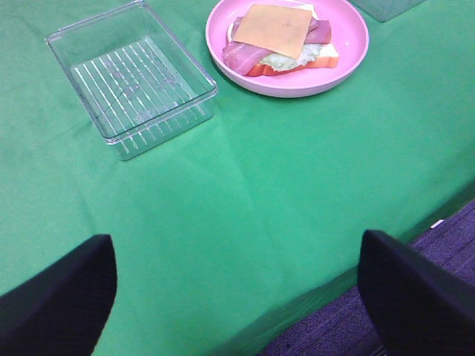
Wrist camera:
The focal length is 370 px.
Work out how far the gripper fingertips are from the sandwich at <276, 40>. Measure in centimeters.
39.1 centimeters
